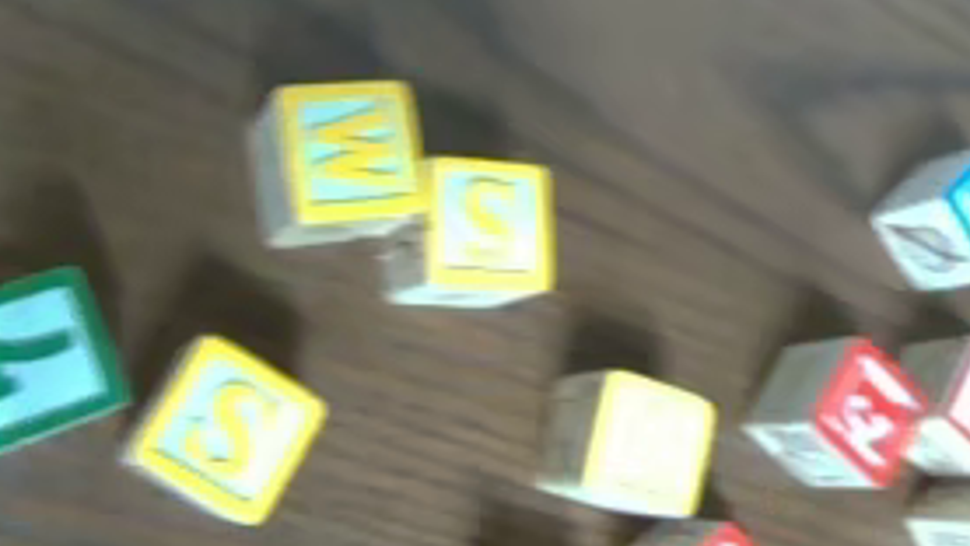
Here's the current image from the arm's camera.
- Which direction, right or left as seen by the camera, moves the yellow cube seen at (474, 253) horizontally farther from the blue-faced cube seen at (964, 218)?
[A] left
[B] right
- A
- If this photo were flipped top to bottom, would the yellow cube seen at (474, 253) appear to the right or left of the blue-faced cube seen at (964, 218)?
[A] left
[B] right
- A
